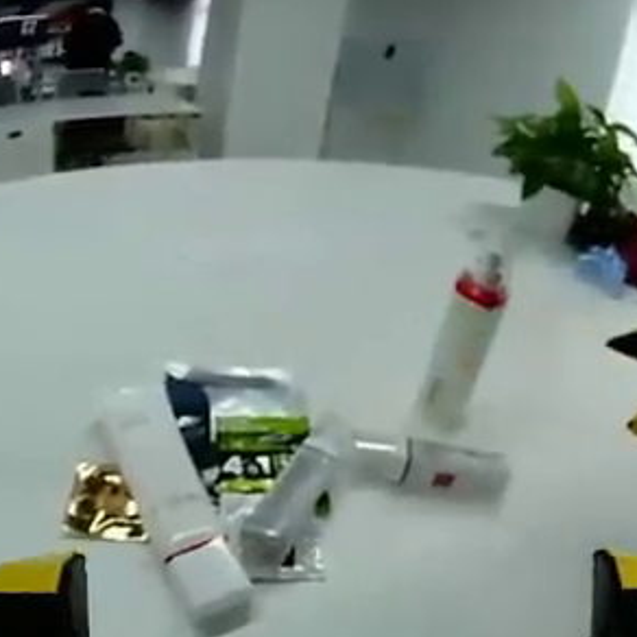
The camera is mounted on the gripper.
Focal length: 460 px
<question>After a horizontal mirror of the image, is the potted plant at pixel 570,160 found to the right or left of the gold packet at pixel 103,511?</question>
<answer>left</answer>
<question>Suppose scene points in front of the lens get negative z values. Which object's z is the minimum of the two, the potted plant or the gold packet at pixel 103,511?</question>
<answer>the potted plant</answer>
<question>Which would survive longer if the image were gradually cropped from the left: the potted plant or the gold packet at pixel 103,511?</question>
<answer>the potted plant</answer>
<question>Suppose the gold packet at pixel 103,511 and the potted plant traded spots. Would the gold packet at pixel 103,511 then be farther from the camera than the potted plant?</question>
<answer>yes</answer>
